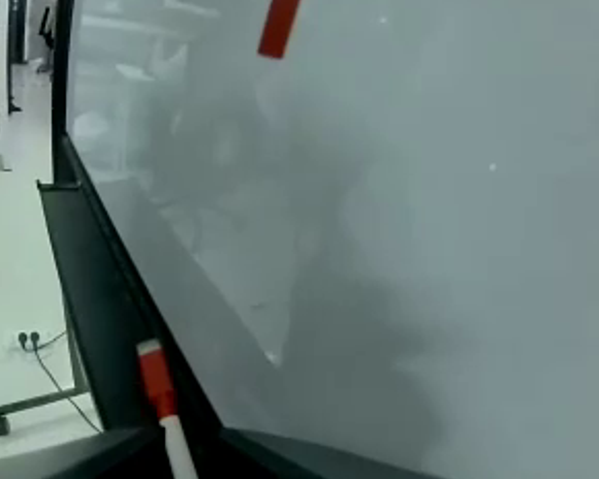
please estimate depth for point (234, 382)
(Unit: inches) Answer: 4.4
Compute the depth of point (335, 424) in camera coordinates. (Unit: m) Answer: 0.092
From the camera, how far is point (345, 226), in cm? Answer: 7.4
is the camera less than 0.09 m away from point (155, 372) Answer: Nope.
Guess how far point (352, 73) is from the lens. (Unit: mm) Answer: 68
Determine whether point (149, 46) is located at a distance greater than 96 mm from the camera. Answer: Yep.
